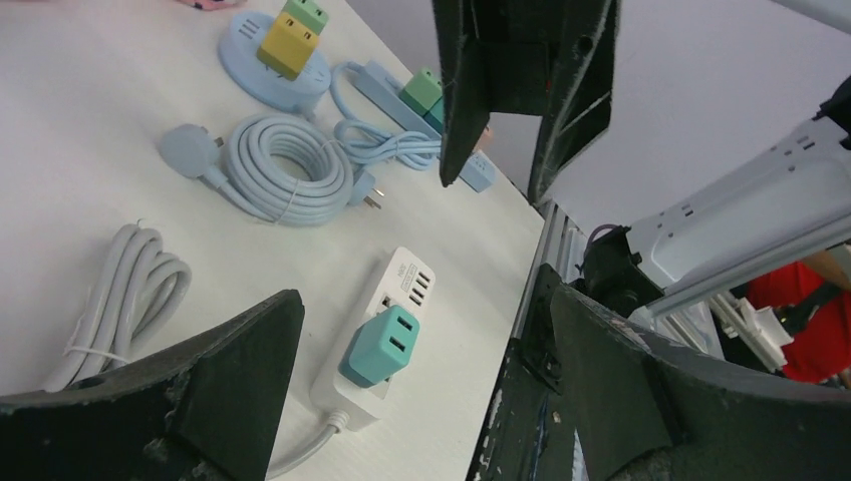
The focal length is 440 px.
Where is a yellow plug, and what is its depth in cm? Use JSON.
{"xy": [291, 42], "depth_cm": 39.3}
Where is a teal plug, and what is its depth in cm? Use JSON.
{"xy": [376, 358], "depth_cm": 26.8}
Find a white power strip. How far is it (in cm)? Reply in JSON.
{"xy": [399, 286], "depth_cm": 37.2}
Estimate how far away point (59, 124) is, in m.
0.28
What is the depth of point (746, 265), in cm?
61.8
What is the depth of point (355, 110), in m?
0.52
